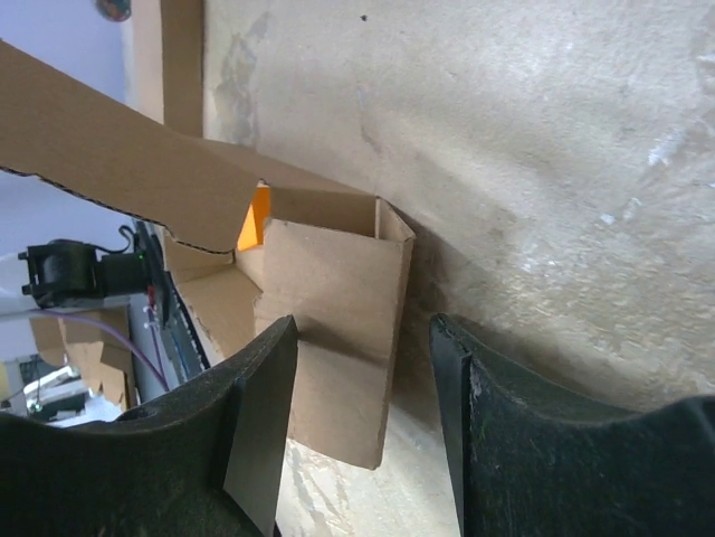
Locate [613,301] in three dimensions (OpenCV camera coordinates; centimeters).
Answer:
(6.1, 0.7, 10.6)

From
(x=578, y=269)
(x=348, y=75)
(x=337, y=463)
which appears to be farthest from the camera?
(x=337, y=463)

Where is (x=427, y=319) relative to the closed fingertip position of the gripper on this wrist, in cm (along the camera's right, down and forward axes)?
(2.5, 0.1, 1.5)

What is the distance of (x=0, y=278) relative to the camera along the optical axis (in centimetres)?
53.1

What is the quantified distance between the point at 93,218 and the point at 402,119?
0.87 meters

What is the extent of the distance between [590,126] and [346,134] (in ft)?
0.37

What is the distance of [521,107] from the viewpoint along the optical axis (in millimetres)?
121

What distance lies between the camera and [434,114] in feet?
0.49

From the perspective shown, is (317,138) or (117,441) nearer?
(117,441)

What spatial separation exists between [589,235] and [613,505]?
7.9 cm

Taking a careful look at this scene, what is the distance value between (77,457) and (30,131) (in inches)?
3.08

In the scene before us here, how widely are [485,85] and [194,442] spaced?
12.1 centimetres

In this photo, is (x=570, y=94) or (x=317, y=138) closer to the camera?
(x=570, y=94)

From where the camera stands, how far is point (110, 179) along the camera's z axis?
3.81 inches

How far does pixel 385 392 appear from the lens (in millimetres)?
147

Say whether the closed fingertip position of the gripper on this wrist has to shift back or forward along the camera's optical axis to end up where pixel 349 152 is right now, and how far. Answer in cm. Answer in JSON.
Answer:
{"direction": "forward", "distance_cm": 4.6}

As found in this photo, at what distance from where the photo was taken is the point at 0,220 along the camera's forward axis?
0.76 meters

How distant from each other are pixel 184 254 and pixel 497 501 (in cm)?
28.7

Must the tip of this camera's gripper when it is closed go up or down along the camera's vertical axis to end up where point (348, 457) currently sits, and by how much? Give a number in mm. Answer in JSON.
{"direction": "down", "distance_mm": 51}

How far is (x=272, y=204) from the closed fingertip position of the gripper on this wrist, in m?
0.05

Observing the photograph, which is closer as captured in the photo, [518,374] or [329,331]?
[518,374]

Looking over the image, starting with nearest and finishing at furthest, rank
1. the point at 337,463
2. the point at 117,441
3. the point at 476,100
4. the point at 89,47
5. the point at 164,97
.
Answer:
1. the point at 117,441
2. the point at 476,100
3. the point at 337,463
4. the point at 164,97
5. the point at 89,47

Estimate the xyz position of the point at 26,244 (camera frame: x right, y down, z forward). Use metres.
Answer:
(-0.628, -0.056, 0.803)

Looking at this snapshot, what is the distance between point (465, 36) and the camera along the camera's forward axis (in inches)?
5.26

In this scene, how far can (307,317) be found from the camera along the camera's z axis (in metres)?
0.15

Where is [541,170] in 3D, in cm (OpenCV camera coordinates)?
(4.8, -2.8, 11.8)

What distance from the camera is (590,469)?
4.9cm
